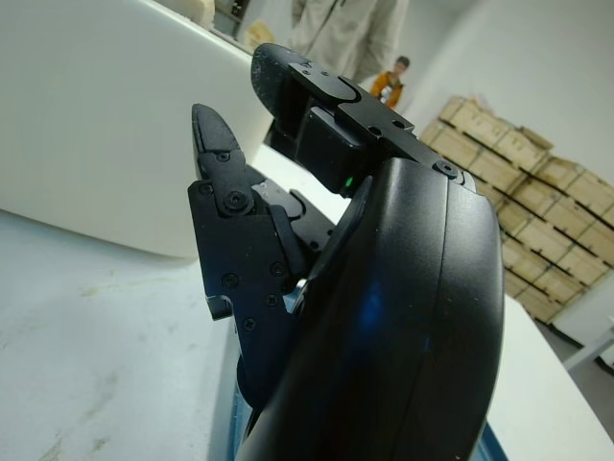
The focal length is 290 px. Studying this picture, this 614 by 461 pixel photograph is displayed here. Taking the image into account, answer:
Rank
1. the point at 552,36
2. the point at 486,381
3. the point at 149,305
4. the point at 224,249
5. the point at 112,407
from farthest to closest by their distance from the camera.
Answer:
the point at 552,36, the point at 149,305, the point at 112,407, the point at 224,249, the point at 486,381

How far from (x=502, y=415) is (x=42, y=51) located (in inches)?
19.06

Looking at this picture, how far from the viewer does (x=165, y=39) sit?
0.150 m

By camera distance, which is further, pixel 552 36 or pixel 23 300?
pixel 552 36

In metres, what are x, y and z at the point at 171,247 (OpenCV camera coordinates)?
(-0.098, 0.017, 0.225)

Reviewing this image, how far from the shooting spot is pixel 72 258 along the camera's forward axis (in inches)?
7.49

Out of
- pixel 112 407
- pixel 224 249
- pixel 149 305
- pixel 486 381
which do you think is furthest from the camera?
pixel 149 305

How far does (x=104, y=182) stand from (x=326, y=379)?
0.199m

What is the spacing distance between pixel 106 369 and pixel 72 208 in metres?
0.109

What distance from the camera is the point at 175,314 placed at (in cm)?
19.8

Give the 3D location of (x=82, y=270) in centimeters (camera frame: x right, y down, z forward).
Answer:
(-14.0, 2.9, 18.8)

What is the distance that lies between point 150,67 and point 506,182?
3939 mm

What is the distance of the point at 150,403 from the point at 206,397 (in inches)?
1.20

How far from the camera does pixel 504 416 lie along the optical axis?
0.994 ft

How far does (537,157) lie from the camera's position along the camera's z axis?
9.928ft

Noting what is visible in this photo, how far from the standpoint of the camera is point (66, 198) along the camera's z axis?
18.9 cm

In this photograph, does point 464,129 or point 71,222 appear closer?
point 71,222

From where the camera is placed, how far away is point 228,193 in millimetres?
86

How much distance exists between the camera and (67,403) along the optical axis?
5.21 inches

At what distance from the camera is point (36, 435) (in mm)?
118

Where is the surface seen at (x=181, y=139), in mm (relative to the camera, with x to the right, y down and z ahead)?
(-73, -54, 182)

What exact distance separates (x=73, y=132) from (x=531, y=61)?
3964 mm
